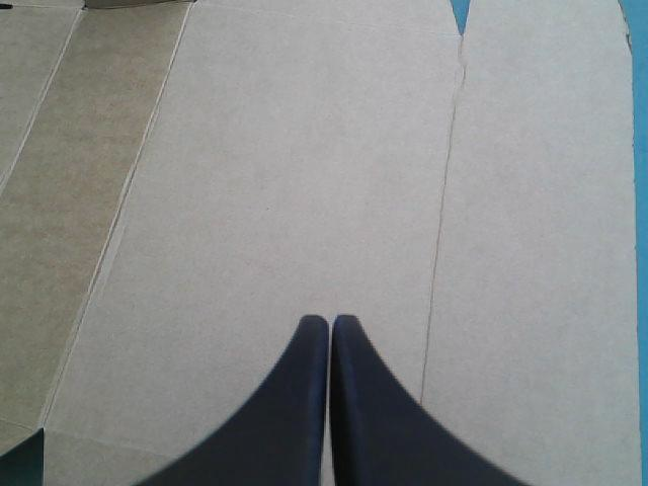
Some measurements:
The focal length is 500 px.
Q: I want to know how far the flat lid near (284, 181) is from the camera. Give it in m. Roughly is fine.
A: It's about 0.30m away.
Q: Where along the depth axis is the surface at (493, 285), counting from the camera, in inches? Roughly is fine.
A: Approximately 10in.
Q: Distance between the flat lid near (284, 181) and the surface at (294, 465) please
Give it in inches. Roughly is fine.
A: The distance is about 10in.
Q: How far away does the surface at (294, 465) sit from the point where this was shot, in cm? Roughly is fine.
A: Approximately 6cm.
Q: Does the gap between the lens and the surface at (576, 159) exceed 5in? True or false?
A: true
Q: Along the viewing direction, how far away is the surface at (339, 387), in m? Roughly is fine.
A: Estimated at 0.09m.
